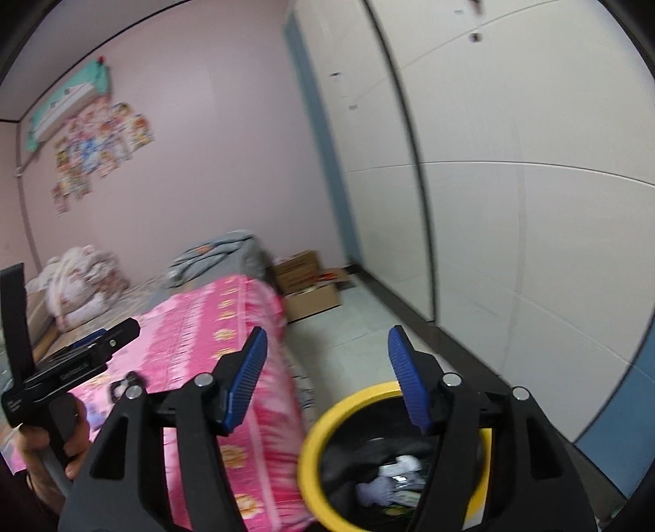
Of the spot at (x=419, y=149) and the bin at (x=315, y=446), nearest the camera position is the bin at (x=315, y=446).
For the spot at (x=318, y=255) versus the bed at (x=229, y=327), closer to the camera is the bed at (x=229, y=327).
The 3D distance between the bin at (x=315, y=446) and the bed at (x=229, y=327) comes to 15 inches.
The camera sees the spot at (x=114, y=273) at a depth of 56 inches.
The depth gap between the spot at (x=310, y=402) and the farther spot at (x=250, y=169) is 37 inches.
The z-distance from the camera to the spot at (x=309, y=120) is 64 inches.
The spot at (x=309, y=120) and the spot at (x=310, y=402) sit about 69 inches from each other.
